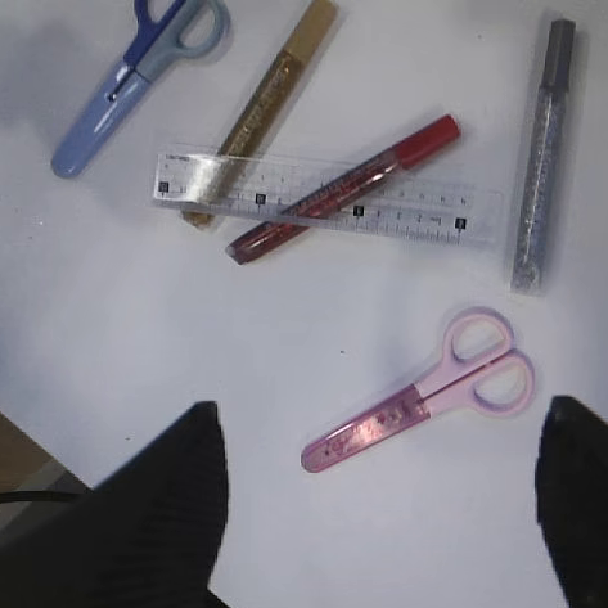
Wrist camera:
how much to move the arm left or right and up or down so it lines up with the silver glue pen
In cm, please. right: 8.6, up: 2.0
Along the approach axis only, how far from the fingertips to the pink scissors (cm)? 16.1
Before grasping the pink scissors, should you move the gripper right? Yep.
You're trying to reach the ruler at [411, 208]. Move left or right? right
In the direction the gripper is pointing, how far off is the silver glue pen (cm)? 20.5
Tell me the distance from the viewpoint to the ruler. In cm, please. 30.4
